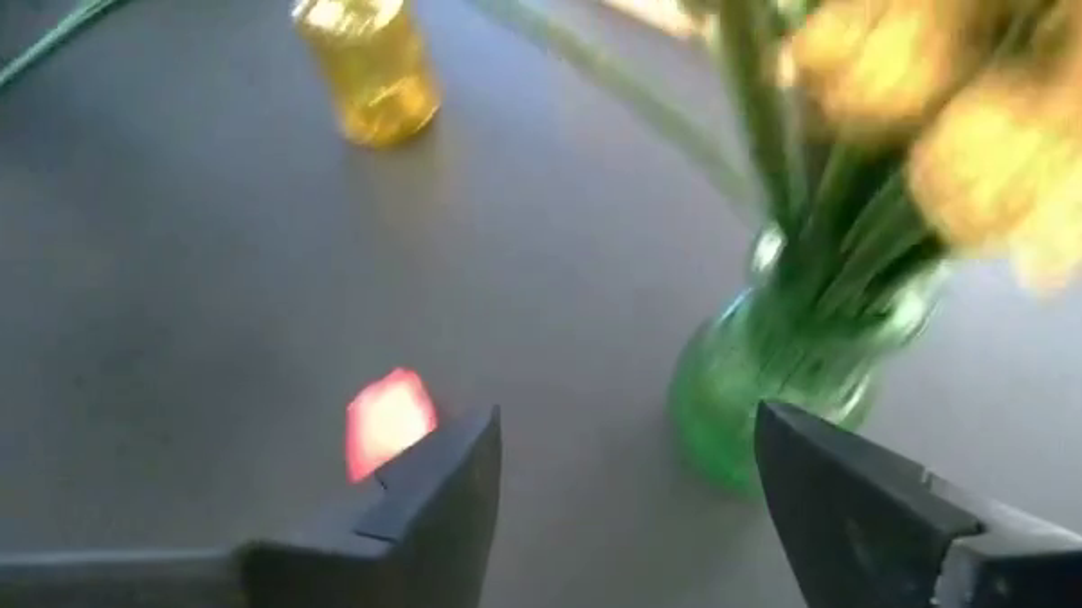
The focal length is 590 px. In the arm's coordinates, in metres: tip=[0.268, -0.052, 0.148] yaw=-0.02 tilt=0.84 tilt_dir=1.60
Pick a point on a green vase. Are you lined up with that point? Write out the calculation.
Green vase: at (775, 367)
Going straight down, the gripper lands at: (635, 544)
Offset right in the image ≈ 0.045 m
Offset up in the image ≈ 0.041 m
Image right, in the arm's axes = (cos(yaw), sin(yaw)) = (cos(-0.02), sin(-0.02)) = (1.000, -0.020)
Image up, in the arm's axes = (-sin(yaw), cos(yaw)) = (0.020, 1.000)
Move = offset right × image right + offset up × image up = 0.045 × (1.000, -0.020) + 0.041 × (0.020, 1.000) = (0.046, 0.040) m
Target = tip + move = (0.268, -0.052) + (0.046, 0.040) = (0.314, -0.012) m
Length of the move = √(0.046² + 0.040²) = 0.061 m
Lined up (within 0.02 m)? 0.061 ≥ 0.02, so no
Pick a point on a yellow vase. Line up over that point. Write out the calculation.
Yellow vase: at (368, 72)
Going straight down, the gripper lands at: (635, 544)
Offset right in the image ≈ -0.138 m
Offset up in the image ≈ 0.238 m
Image right, in the arm's axes = (cos(yaw), sin(yaw)) = (cos(-0.02), sin(-0.02)) = (1.000, -0.020)
Image up, in the arm's axes = (-sin(yaw), cos(yaw)) = (0.020, 1.000)
Move = offset right × image right + offset up × image up = -0.138 × (1.000, -0.020) + 0.238 × (0.020, 1.000) = (-0.133, 0.241) m
Target = tip + move = (0.268, -0.052) + (-0.133, 0.241) = (0.135, 0.189) m
Length of the move = √((-0.133)² + 0.241²) = 0.275 m
Lined up before the move (within 0.02 m)? 0.275 ≥ 0.02, so no
